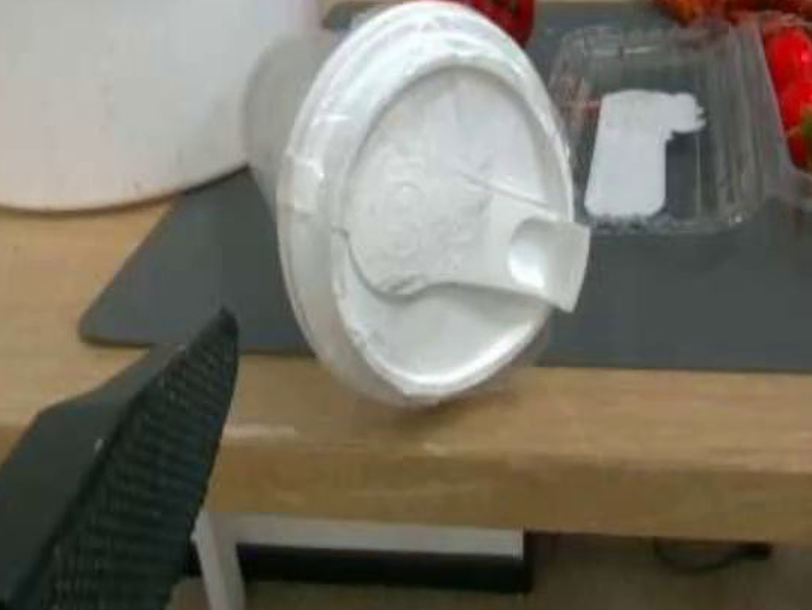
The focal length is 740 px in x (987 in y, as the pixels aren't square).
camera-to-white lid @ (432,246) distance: 19.8 cm.
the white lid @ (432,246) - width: 8.1 cm.
